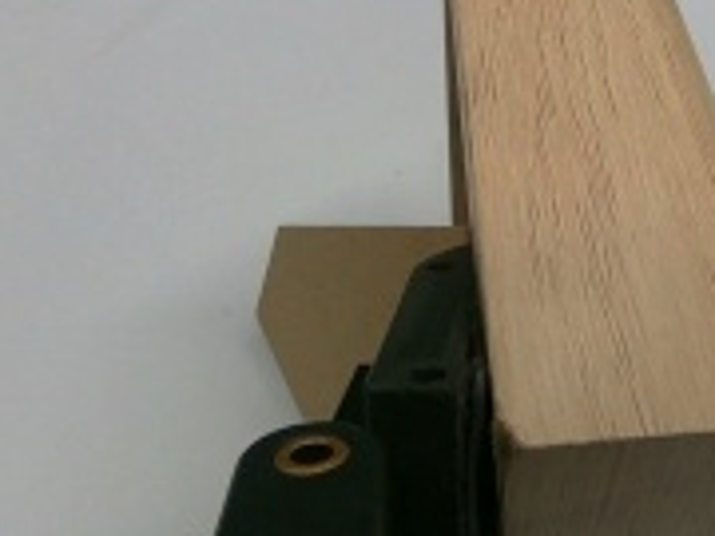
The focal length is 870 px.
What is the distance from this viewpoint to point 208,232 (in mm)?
254

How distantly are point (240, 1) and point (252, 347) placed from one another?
0.522 feet

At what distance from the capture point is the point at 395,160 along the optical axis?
0.878ft

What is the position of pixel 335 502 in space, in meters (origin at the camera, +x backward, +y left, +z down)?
(-0.066, 0.001, 0.018)

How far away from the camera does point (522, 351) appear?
6.8cm

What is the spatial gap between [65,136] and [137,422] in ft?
0.362

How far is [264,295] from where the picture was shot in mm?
222

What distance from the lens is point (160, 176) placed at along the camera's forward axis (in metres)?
0.270

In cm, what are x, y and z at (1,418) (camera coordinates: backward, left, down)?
(-21.9, 7.9, 3.5)

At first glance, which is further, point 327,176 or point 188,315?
point 327,176

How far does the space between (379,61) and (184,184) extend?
80 millimetres

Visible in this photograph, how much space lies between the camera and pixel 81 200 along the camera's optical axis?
10.50 inches

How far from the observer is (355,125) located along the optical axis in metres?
0.280

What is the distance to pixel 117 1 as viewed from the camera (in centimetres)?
33.6

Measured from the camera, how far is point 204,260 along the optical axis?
247mm

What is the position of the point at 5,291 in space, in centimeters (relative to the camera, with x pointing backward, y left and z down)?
(-24.5, 8.7, 0.6)

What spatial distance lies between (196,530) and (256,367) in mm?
42

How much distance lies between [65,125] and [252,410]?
0.126 metres
